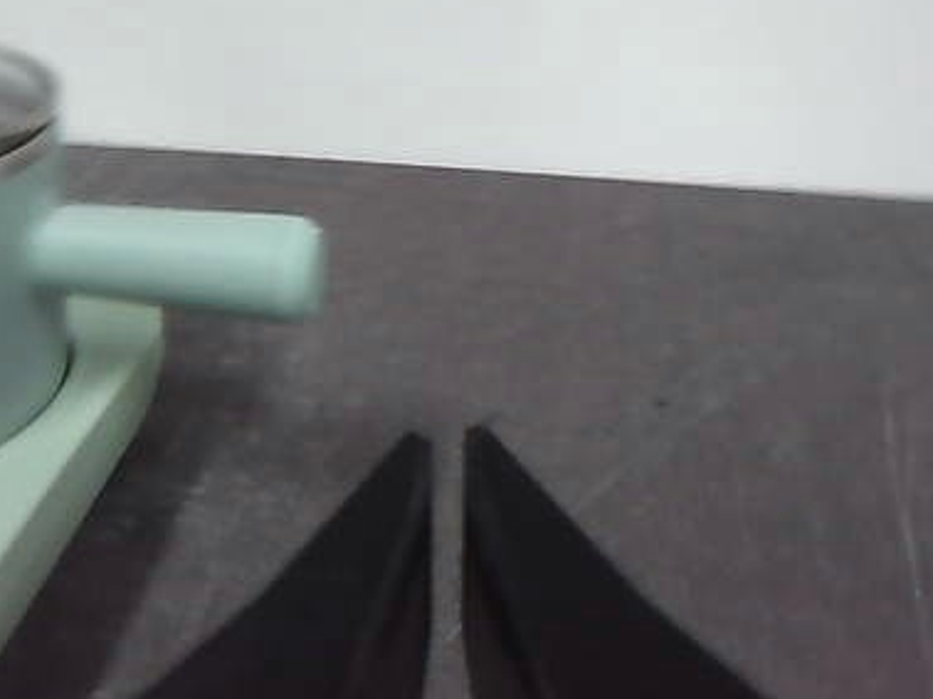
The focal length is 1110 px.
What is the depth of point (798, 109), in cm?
72.0
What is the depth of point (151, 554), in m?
0.37
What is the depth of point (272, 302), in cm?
31.4
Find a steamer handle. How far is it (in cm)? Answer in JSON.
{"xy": [176, 260], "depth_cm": 31.7}
